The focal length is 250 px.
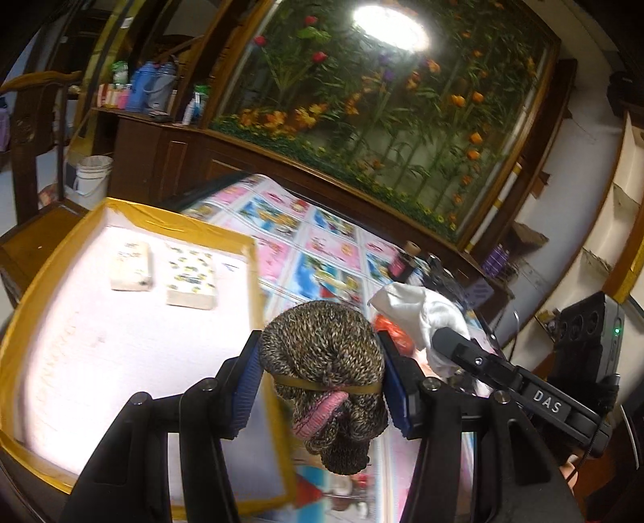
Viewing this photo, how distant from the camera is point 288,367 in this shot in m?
0.086

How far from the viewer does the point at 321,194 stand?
1.341 meters

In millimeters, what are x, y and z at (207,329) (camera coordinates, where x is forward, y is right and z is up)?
(231, -117, -61)

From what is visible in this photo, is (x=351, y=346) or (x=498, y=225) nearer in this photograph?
(x=351, y=346)

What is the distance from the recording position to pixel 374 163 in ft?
4.396

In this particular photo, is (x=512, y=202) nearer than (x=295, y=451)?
No

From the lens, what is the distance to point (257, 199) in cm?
54.5

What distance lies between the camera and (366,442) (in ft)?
0.272

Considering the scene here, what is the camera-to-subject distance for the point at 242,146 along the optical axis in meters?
1.207

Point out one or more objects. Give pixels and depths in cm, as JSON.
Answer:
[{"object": "cartoon-print tablecloth", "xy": [322, 241], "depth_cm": 54.3}, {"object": "yellow-rimmed tray", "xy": [238, 237], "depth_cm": 32.8}, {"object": "plain cream tissue pack", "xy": [132, 272], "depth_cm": 20.5}, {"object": "lemon-print tissue pack", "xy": [192, 280], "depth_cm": 23.8}]

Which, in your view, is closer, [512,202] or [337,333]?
[337,333]

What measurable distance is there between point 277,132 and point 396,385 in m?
1.446

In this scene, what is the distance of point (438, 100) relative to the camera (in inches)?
41.95

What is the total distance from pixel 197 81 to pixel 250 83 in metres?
0.365

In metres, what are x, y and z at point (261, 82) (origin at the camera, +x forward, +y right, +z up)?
(1.099, -0.347, 1.094)

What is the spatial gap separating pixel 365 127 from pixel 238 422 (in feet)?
4.817

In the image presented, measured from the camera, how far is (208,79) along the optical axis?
109.9 cm

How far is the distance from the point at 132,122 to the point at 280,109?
93.4 cm
